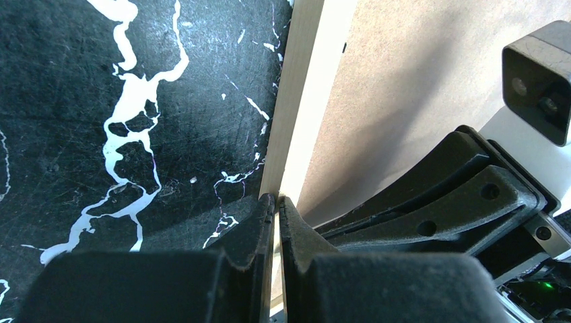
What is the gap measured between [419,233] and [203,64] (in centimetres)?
12.8

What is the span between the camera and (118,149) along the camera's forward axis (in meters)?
0.096

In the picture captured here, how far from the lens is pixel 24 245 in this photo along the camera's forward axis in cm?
9.7

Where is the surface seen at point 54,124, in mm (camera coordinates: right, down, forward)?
(-64, -11, 81)

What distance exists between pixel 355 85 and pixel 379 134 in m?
0.052

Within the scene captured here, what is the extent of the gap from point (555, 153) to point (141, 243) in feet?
0.662

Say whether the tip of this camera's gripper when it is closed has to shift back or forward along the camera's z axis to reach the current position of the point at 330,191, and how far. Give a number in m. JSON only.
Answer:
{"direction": "forward", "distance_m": 0.039}

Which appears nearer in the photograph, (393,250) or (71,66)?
(71,66)

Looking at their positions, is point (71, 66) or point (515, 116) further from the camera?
point (515, 116)

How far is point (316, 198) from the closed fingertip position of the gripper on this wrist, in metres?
0.043

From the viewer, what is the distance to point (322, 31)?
101 millimetres

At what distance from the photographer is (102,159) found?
0.095 metres

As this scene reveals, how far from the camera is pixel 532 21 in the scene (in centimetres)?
20.6

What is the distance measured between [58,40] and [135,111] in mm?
27

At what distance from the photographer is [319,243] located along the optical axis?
84 mm

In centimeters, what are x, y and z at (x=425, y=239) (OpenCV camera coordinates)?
(7.3, 3.8, 14.6)

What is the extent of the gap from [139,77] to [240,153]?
0.054m

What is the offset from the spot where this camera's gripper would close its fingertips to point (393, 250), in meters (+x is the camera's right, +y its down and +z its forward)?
(0.064, 0.029, 0.009)

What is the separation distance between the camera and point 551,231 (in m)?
0.126

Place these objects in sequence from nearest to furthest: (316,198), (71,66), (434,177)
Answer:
(71,66) < (434,177) < (316,198)

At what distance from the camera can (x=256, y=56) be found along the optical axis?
106 millimetres

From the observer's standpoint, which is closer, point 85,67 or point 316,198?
point 85,67

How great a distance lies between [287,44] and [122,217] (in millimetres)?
93

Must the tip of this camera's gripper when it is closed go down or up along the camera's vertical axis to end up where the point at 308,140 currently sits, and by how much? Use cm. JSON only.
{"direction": "up", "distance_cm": 2.9}

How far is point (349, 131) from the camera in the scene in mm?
159

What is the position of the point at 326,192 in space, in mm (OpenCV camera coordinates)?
(30, 18, 187)

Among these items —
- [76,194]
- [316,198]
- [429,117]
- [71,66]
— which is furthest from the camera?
[429,117]
